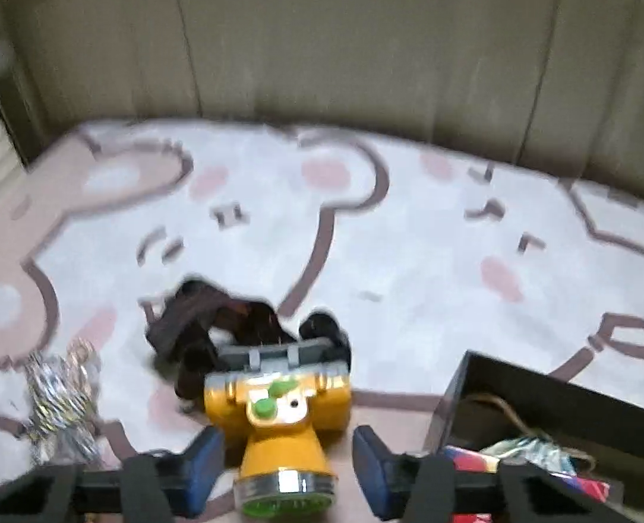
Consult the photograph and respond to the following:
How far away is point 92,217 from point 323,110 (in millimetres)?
251

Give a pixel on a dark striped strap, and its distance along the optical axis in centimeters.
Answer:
(191,311), 23.9 centimeters

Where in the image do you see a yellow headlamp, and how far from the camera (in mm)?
(283, 407), 193 mm

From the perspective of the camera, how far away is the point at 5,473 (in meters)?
0.206

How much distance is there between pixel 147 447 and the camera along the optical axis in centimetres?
22.4

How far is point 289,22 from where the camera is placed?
377 millimetres

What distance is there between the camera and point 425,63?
1.229ft

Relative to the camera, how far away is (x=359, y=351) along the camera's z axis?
10.57 inches

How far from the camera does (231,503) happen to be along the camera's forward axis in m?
0.204

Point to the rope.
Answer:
[63,401]

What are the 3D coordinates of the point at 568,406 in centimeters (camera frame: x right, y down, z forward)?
(12.6, 6.8, 19.0)

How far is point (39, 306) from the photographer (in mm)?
300

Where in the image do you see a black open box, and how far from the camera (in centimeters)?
[580,395], 18.1 centimeters

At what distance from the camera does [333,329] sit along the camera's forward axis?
231mm

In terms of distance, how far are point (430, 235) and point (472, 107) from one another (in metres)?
0.153

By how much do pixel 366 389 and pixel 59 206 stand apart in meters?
0.347

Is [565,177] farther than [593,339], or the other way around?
[565,177]

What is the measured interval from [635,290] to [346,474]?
0.930 feet

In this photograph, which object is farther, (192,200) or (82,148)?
(82,148)

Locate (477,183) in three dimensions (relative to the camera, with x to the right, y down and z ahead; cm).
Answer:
(14.0, -7.4, 37.9)
